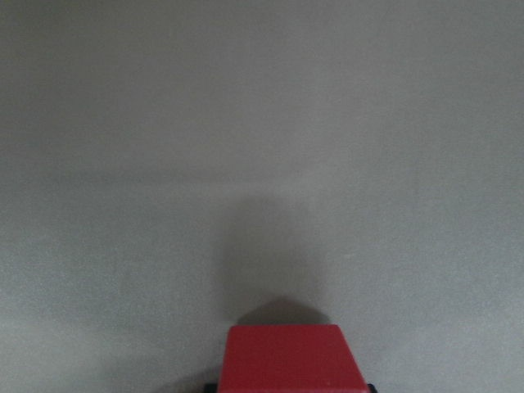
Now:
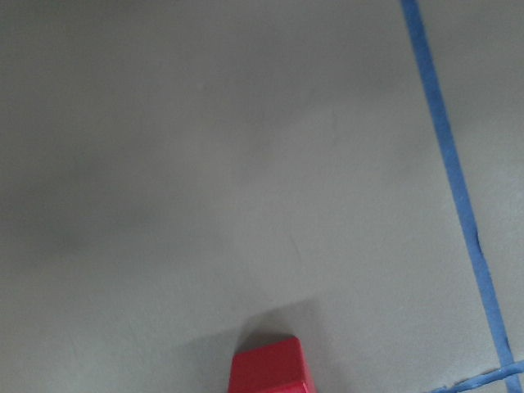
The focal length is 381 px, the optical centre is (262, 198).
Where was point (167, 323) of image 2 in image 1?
[180, 228]
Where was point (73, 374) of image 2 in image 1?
out of view
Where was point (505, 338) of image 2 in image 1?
out of view
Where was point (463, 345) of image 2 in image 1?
out of view
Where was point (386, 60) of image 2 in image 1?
out of view
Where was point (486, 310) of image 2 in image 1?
out of view
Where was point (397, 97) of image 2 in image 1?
out of view
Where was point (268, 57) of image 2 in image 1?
out of view
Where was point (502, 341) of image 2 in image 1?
out of view
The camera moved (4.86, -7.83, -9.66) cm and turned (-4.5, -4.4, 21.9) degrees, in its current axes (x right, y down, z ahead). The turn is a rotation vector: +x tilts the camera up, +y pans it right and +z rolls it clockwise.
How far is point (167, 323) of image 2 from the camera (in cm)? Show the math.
Same point in image 1: (180, 228)
Lens distortion: small
With the camera's turn undone = (180, 228) rotated by (4.5, 4.4, -21.9) degrees = (221, 221)
Shift in y = 221 − 323 = -102 px
Pixels from centre = 221 − 198 = 23 px
Depth = (focal length × move down − pixels from centre × move ahead) / shift = (381 × (-7.83) − 23 × (-9.66)) / (-102) = (-2983.23 − (-222.18)) / (-102) = -2761.05 / (-102) = 27.1 cm
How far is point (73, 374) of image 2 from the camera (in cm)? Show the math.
Same point in image 1: out of view, so can't triangulate
Depth by eye ≈ 27.6 cm
